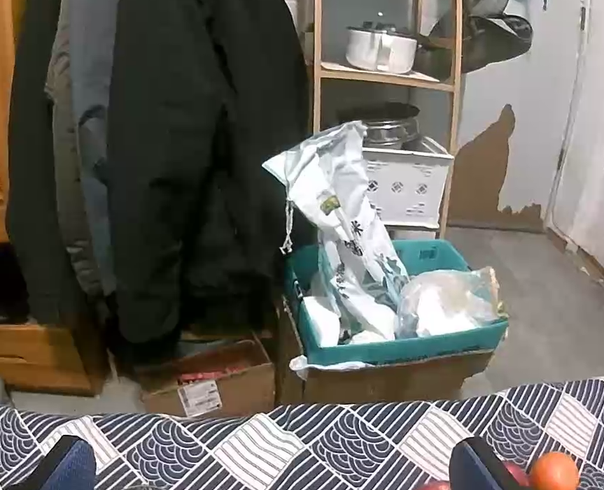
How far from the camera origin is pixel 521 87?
1561mm

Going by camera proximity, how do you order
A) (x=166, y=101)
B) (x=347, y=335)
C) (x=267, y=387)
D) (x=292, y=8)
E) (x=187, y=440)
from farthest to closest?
(x=292, y=8), (x=267, y=387), (x=347, y=335), (x=166, y=101), (x=187, y=440)

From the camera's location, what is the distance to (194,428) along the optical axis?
1.373ft

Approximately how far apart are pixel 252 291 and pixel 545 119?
1.603 m

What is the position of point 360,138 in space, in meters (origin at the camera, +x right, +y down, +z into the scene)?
(0.100, -0.185, 0.718)

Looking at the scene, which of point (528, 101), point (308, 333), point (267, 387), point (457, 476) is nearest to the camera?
point (457, 476)

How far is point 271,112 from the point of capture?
0.655 m

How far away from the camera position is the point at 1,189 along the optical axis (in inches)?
24.56

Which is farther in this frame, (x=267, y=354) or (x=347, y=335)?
(x=267, y=354)

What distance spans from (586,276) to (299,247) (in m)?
1.468

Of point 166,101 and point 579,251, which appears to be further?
point 579,251

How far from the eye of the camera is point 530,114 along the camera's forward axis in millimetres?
1618

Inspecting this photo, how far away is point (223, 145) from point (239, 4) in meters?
0.236

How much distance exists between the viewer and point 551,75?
1.531 metres

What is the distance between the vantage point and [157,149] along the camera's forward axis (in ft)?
1.782

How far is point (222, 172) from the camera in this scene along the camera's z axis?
657 mm

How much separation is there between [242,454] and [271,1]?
823mm

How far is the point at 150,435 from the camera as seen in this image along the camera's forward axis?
0.416m

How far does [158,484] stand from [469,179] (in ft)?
5.648

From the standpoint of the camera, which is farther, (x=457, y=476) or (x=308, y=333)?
(x=308, y=333)

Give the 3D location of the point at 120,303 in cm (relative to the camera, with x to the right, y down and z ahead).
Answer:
(-27.8, 8.3, 61.2)

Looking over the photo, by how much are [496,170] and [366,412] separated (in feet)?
5.232

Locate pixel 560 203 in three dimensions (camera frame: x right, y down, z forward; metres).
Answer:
(1.226, -0.241, 1.773)
